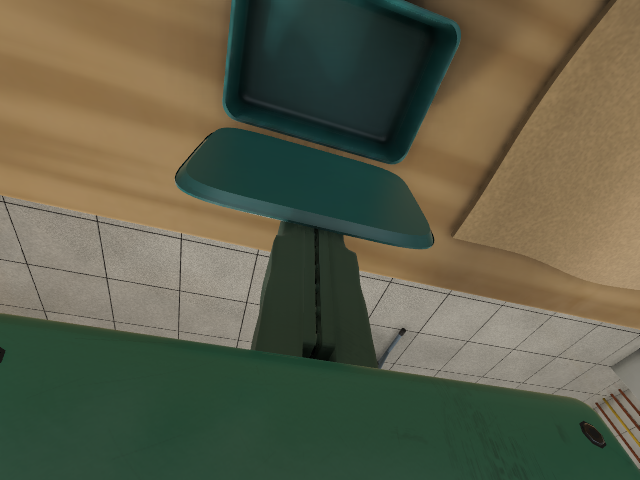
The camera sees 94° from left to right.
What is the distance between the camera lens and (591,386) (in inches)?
84.40

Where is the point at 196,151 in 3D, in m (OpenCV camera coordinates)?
(-0.048, -0.034, 0.115)

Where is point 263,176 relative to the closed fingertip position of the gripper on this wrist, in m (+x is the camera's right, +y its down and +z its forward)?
(-0.016, -0.004, -0.031)

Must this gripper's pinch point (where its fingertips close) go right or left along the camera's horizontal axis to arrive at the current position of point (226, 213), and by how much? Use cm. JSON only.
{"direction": "left", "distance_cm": 6.4}

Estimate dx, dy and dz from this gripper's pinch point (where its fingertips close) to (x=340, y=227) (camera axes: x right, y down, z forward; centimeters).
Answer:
(1.3, 1.6, -4.0)

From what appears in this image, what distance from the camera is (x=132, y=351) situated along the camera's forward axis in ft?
0.137

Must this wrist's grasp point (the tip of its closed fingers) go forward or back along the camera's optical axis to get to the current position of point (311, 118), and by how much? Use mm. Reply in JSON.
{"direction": "forward", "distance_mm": 36}

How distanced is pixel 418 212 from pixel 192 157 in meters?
0.093

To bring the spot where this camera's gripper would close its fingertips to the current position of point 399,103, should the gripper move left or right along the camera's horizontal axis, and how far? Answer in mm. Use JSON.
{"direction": "right", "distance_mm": 53}

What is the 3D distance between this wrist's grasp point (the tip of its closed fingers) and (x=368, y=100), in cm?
7.8

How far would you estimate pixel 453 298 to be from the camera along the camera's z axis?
1.552 m

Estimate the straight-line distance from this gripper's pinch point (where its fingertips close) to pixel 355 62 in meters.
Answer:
0.084

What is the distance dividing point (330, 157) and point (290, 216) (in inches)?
2.42

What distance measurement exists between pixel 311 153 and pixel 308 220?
0.189ft

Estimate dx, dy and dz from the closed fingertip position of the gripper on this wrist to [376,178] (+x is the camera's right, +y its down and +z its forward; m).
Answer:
(0.033, -0.010, 0.001)

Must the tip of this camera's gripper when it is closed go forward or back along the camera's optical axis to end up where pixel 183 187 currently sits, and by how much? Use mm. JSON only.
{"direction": "back", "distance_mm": 47}

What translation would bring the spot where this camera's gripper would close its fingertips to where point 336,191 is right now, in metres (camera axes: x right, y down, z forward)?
(0.012, 0.000, -0.023)

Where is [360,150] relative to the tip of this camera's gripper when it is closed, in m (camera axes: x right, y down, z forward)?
(0.028, -0.030, 0.021)

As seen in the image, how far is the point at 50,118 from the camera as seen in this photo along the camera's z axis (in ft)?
0.589

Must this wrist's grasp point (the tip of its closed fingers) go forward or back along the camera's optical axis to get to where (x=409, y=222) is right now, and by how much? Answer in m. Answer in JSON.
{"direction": "back", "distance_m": 0.026}
